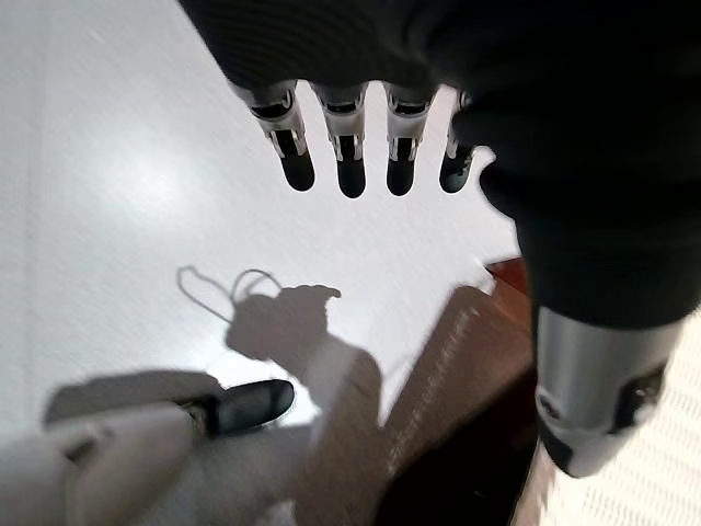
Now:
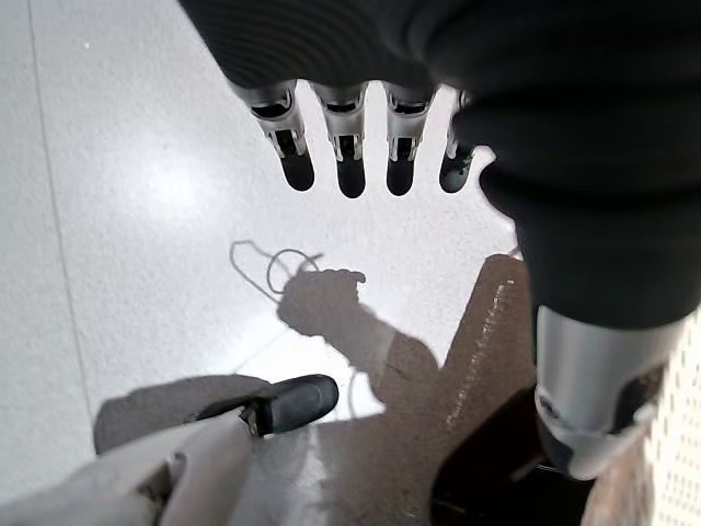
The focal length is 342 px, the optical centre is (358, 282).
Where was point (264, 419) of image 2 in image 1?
[214, 417]
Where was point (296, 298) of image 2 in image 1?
[266, 304]
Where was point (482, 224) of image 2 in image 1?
[452, 256]
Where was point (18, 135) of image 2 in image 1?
[10, 111]
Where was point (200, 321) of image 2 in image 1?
[165, 316]
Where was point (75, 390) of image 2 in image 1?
[20, 372]
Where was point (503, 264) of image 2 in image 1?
[468, 295]
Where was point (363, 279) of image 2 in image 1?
[337, 295]
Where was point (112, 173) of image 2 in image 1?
[99, 160]
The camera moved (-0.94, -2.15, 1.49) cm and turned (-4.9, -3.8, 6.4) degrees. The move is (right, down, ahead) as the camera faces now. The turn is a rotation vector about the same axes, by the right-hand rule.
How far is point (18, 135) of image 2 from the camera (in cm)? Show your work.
In image 1: (10, 111)
Lens distortion: small
Without the rotation = (10, 111) rotated by (4.9, 3.8, -6.4) degrees = (23, 124)
Disparity in y = 124 - 135 = -11 px
Pixels from centre = 124 - 282 = -158 px
Depth = (focal length * move down - pixels from centre * move ahead) / disparity = (342 * (-2.15) - (-158) * 1.49) / (-11) = (-735.3 - (-235.42)) / (-11) = -499.88 / (-11) = 45.4 cm
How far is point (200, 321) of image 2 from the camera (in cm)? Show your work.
In image 1: (165, 316)
Lens distortion: small
Without the rotation = (165, 316) rotated by (4.9, 3.8, -6.4) degrees = (198, 305)
Disparity in y = 305 - 321 = -16 px
Pixels from centre = 305 - 282 = 23 px
Depth = (focal length * move down - pixels from centre * move ahead) / disparity = (342 * (-2.15) - 23 * 1.49) / (-16) = (-735.3 - 34.27) / (-16) = -769.57 / (-16) = 48.1 cm
